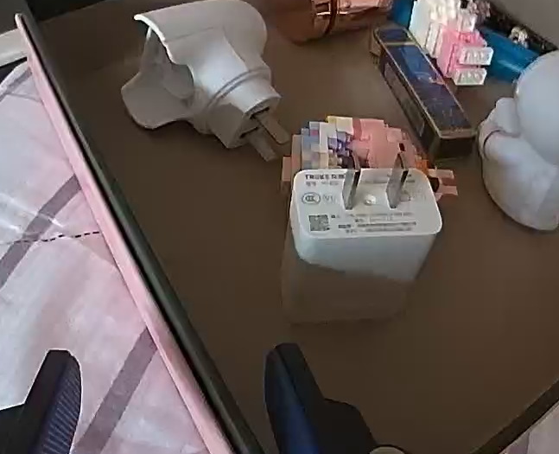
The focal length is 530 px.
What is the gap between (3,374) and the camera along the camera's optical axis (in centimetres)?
14.9

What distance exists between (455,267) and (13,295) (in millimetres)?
158

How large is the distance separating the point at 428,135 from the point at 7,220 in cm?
17.4

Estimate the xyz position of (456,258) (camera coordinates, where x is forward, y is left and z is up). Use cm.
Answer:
(19.1, -6.7, -1.2)

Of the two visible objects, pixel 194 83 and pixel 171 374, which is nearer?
pixel 171 374

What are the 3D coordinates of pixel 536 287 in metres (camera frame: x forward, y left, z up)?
(0.187, -0.100, -0.022)

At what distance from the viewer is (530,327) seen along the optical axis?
17.6cm

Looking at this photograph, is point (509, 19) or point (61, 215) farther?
point (509, 19)

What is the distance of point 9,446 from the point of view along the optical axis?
0.08 metres

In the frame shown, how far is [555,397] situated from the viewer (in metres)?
0.11

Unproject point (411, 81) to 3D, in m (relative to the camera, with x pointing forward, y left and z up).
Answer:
(0.228, -0.061, 0.064)

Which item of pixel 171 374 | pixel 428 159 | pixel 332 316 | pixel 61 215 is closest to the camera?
pixel 171 374

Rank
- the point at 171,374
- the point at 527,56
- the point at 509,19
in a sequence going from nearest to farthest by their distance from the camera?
the point at 171,374
the point at 527,56
the point at 509,19

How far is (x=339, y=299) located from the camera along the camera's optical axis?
0.527 ft

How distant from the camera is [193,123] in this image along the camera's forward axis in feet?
0.68

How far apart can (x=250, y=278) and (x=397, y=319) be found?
5.2 centimetres

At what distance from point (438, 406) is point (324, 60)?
17.1 cm

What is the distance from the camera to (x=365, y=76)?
25.1 cm

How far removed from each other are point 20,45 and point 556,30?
802 mm

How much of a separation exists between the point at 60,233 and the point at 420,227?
0.13 meters

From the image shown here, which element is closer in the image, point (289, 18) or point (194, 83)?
point (194, 83)

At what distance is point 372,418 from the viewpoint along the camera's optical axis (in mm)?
154

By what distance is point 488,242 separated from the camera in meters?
0.20
